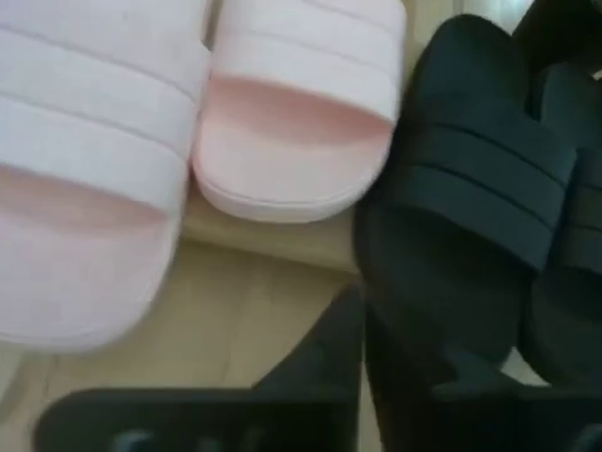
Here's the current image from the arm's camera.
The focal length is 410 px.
The spot at pixel 227,332 is at a depth of 8.9 inches.
Looking at the spot at pixel 151,65 and the spot at pixel 188,193, the camera sits closer to the spot at pixel 151,65.
The direct distance between the spot at pixel 202,113 and the spot at pixel 218,64 works out to 0.9 inches.
A straight line from the spot at pixel 227,332 to the spot at pixel 575,273 would be 7.7 inches long.
The Euclidean distance from the spot at pixel 164,34 to the spot at pixel 151,65 measures 0.6 inches.
The camera sees the spot at pixel 575,273 at a depth of 8.5 inches.
The range from the camera to the spot at pixel 164,34 is 6.3 inches.
